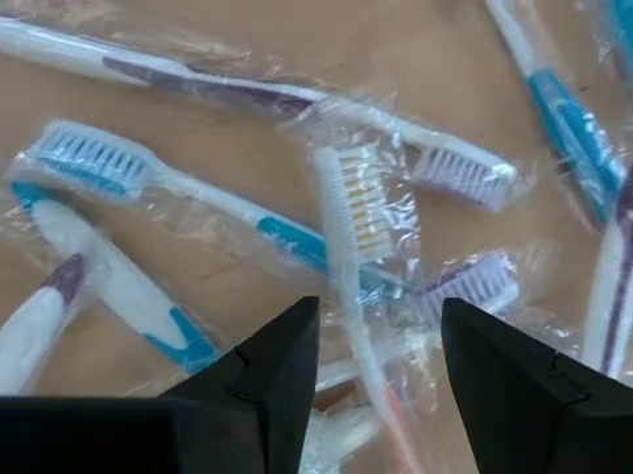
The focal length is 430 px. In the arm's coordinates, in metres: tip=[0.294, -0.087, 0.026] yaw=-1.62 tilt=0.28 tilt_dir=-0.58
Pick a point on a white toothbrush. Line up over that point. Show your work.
White toothbrush: at (356, 263)
Spot straight below the gripper: (372, 307)
Gap right in the image: about -0.006 m
Gap up in the image: about 0.012 m
Image right, in the arm's axes = (cos(yaw), sin(yaw)) = (cos(-1.62), sin(-1.62)) = (-0.049, -0.999)
Image up, in the arm's axes = (-sin(yaw), cos(yaw)) = (0.999, -0.049)
Move = gap right * image right + gap up * image up = -0.006 * (-0.049, -0.999) + 0.012 * (0.999, -0.049) = (0.012, 0.005) m
Goal = tip + move = (0.294, -0.087) + (0.012, 0.005) = (0.306, -0.082) m
Distance to move = sqrt(0.012^2 + 0.005^2) = 0.013 m
Lined up already (within 0.02 m)? 0.013 < 0.02, so yes
